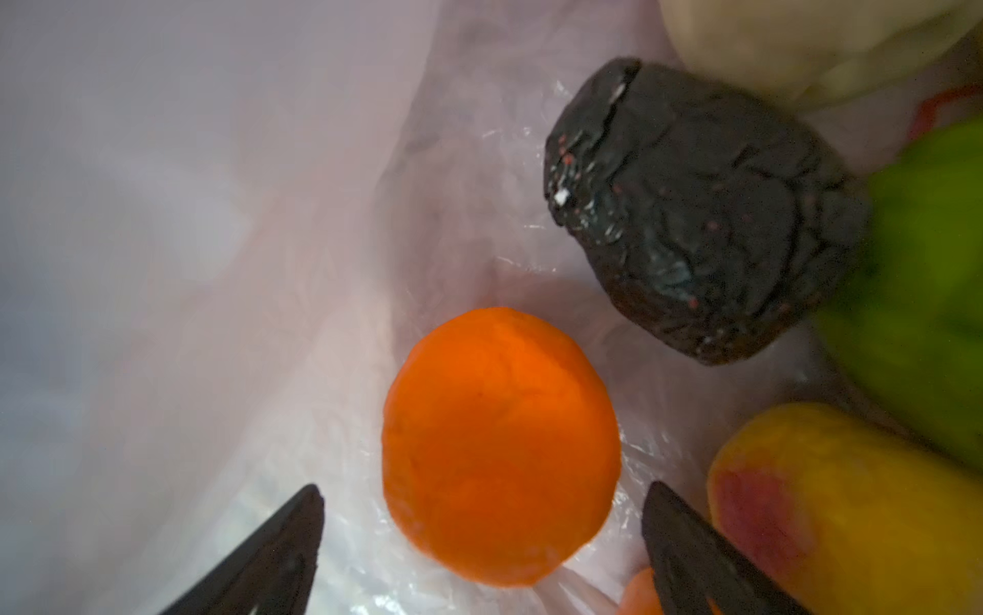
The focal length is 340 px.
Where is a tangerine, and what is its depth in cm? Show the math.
Position in the image: (499, 446)
Opposite edges: (393, 382), (608, 513)
Size in pixels = √((608 − 393)² + (513 − 382)²) = 252 px
True size ≈ 6.8 cm
Depth = focal length × true size ÷ size in pixels = 340 × 6.8 ÷ 252 = 9.2 cm
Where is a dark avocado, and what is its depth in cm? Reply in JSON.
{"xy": [701, 213], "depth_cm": 7.0}
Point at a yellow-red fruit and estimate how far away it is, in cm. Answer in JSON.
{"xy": [851, 511], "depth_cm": 7.5}
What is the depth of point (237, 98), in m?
0.142
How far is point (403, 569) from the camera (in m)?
0.157
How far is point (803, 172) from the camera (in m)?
0.067
